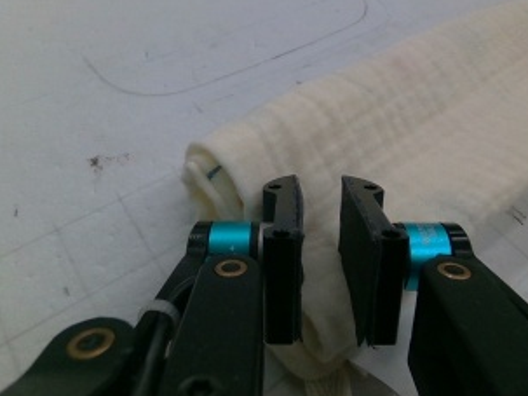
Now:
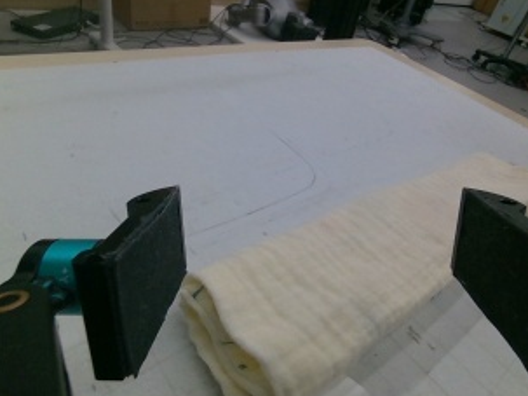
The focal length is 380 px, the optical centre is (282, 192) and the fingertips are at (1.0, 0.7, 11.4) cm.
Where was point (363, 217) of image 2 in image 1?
[447, 53]
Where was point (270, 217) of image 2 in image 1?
[306, 61]
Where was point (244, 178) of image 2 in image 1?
[269, 13]
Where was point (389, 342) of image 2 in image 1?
[485, 229]
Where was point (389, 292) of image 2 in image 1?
[485, 170]
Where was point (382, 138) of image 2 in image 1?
out of view
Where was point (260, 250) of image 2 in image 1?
[297, 98]
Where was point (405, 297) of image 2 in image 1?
[512, 174]
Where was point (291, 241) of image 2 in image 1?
[345, 84]
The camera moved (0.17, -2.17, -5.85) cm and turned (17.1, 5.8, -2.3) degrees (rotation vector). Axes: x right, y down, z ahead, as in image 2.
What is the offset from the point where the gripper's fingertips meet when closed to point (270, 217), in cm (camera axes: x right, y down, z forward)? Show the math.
Match in image 1: (306, 61)
Lens distortion: small
Without the rotation = (306, 61) rotated by (-17.1, -5.8, 2.3) degrees = (270, 180)
Parallax in y = 180 - 217 = -37 px
Pixels from centre = 180 - 192 = -12 px
Depth = (focal length · move down - pixels from centre · move ahead) / parallax = (380 · (-2.17) - (-12) · (-5.85)) / (-37) = (-824.6 - 70.2) / (-37) = -894.8 / (-37) = 24.2 cm
Right of the camera = (x - centre x) · depth / focal length = (270 - 282) · 24.2 / 380 = -0.8 cm
Down from the camera = (y - centre y) · depth / focal length = (217 - 192) · 24.2 / 380 = 1.6 cm
From the fingertips = (right, down, depth) - fingertips = (-0.8, 1.6, 24.2) - (1.0, 0.7, 11.4) = (-1.8, 0.9, 12.8) cm
If I closed now, would that point be between the fingertips? no
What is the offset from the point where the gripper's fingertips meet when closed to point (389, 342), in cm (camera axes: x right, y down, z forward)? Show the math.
Match in image 1: (485, 229)
Lens distortion: small
Without the rotation = (485, 229) rotated by (-17.1, -5.8, 2.3) degrees = (447, 354)
Parallax in x = 447 - 389 = 58 px
Pixels from centre = 447 - 282 = 165 px
Depth = (focal length · move right - pixels from centre · move ahead) / parallax = (380 · 0.17 - 165 · (-5.85)) / 58 = (64.6 - (-965.25)) / 58 = 1029.85 / 58 = 17.8 cm
Right of the camera = (x - centre x) · depth / focal length = (389 - 282) · 17.8 / 380 = 5.0 cm
Down from the camera = (y - centre y) · depth / focal length = (342 - 192) · 17.8 / 380 = 7.0 cm
From the fingertips = (right, down, depth) - fingertips = (5.0, 7.0, 17.8) - (1.0, 0.7, 11.4) = (4.0, 6.3, 6.4) cm
If I closed now, would that point be between the fingertips? no
